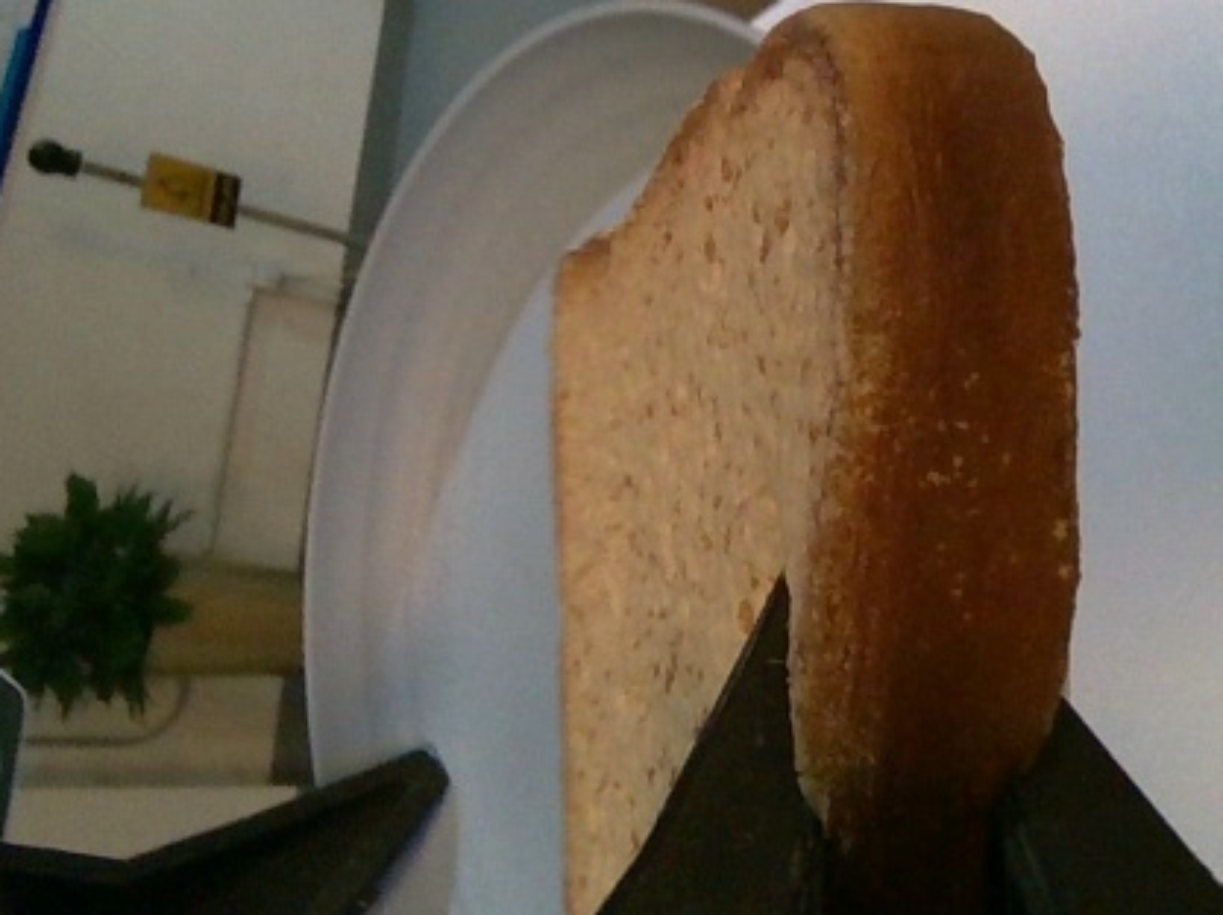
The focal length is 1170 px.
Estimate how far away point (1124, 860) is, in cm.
6.6
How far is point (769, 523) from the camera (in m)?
0.118
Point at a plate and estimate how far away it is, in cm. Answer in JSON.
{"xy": [429, 514], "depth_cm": 26.8}
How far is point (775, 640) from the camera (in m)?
0.085
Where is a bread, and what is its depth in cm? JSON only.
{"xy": [819, 338], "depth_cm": 7.5}
